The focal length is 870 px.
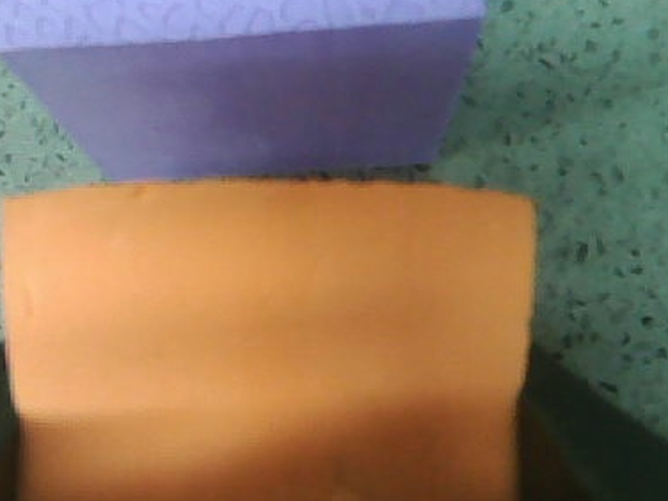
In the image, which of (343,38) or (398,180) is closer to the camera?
(343,38)

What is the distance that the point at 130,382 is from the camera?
8.6 cm

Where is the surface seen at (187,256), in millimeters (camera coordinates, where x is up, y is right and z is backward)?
(-1, -14, -84)

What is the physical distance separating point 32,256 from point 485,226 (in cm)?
4.6

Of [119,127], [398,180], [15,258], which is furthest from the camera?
[398,180]

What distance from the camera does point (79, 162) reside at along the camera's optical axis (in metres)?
0.161

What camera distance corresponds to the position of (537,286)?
0.156 m

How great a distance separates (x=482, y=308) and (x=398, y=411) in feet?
0.045

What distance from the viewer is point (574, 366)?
0.153 metres

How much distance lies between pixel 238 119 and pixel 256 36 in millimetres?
29

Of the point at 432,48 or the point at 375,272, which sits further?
the point at 432,48

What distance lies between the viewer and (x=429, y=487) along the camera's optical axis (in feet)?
0.299

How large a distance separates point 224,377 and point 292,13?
4.4 cm

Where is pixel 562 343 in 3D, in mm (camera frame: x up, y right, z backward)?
(-15, 38, -153)

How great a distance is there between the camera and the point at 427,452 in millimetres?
91

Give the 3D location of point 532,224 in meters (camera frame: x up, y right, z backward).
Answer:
(0.003, 0.021, -0.094)

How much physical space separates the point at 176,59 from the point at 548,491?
0.211 ft

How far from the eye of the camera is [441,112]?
13.4cm

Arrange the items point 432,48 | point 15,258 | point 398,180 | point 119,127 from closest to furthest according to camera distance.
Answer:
1. point 15,258
2. point 432,48
3. point 119,127
4. point 398,180

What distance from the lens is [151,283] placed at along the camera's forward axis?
0.084 metres

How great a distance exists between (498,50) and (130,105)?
0.075 metres

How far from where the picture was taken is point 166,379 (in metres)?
0.086
